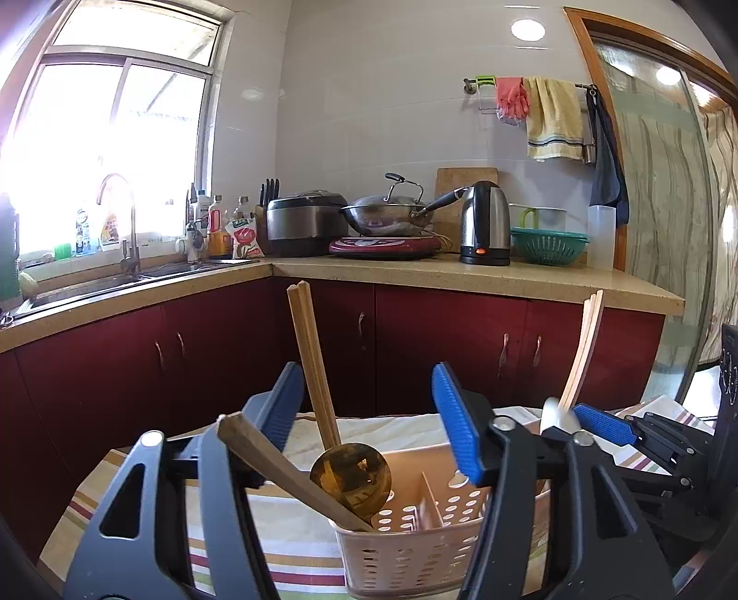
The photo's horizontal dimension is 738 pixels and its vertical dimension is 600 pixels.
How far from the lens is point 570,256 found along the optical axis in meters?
0.70

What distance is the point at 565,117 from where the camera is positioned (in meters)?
0.70

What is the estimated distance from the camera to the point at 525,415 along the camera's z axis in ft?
1.32

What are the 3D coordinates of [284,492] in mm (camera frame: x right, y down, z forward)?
(-97, 222, 259)

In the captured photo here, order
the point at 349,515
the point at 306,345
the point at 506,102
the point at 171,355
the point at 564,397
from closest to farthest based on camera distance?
the point at 349,515
the point at 306,345
the point at 564,397
the point at 171,355
the point at 506,102

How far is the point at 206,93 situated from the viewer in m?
1.05

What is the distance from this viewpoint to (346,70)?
1.16 metres

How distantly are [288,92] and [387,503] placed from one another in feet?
6.26

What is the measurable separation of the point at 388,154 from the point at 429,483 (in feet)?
4.20

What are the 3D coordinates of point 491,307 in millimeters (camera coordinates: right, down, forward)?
(258, 20, 561)

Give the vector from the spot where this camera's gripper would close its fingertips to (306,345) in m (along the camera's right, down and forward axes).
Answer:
(-0.031, -0.011, 0.006)

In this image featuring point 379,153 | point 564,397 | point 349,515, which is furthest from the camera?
point 379,153

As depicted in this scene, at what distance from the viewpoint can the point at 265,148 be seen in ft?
4.61

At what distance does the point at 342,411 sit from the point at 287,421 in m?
0.81

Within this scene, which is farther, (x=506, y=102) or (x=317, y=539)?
(x=506, y=102)

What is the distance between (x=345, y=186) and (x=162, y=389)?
116.3cm

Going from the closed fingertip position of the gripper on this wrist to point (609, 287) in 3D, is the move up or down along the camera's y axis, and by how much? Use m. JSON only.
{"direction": "up", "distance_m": 0.058}

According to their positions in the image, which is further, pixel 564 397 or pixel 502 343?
pixel 502 343

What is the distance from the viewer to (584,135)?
28.09 inches

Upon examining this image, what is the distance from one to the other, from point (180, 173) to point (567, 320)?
1606mm

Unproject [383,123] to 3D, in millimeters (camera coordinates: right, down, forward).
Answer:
(70, -812, 1149)

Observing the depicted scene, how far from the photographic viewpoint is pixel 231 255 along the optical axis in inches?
40.80

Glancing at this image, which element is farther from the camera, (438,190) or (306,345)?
(438,190)

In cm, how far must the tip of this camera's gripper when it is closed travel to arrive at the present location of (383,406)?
68.2

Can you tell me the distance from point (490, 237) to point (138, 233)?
1337 millimetres

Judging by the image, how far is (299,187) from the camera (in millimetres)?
1443

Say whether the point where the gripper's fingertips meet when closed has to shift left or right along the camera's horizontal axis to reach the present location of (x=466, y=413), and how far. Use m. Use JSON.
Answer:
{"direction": "right", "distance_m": 0.032}
